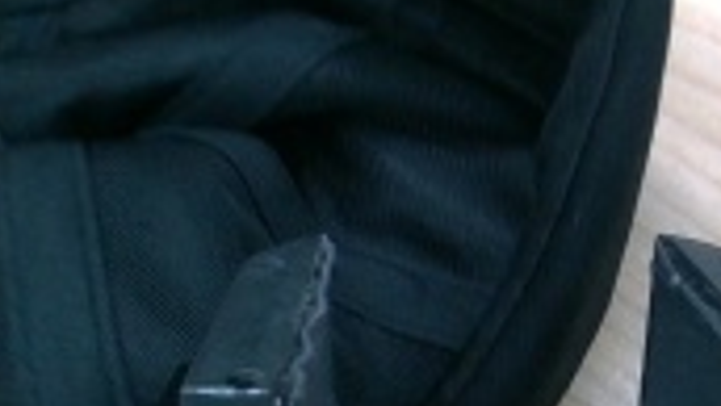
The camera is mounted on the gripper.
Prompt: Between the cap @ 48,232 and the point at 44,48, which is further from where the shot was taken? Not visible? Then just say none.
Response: Comparing the point at 44,48 with the cap @ 48,232, the object at greater depth is the point at 44,48.

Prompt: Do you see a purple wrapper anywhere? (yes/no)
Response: no

